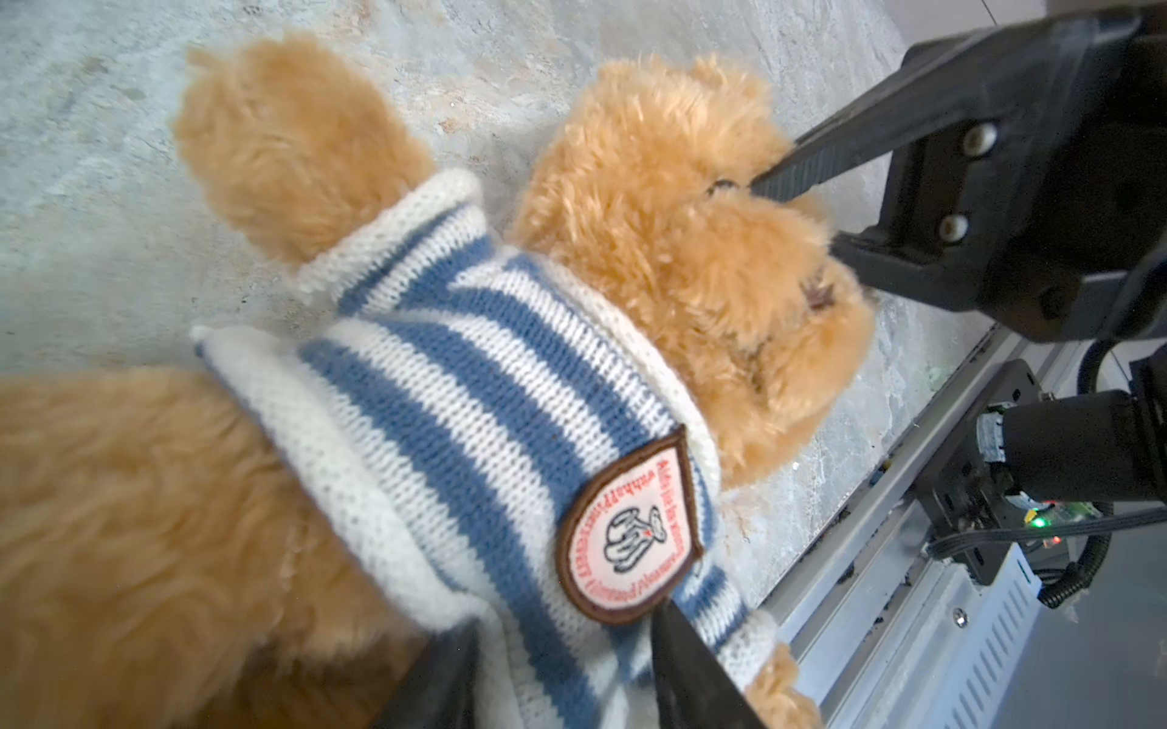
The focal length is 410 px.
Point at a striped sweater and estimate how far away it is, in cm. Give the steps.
Position in the image: (480, 383)
Edge pixels: (374, 580), (663, 361)
Span in pixels = √((663 − 374)² + (580 − 361)²) = 363 px
Physical span ≈ 6.7 cm
Distance from the camera = focal length × physical span ÷ span in pixels = 410 × 6.7 ÷ 363 = 7.6 cm
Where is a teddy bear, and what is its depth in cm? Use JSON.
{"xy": [257, 517], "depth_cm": 7.1}
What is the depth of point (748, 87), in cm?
13.0
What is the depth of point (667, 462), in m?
0.087
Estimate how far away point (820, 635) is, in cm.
20.8
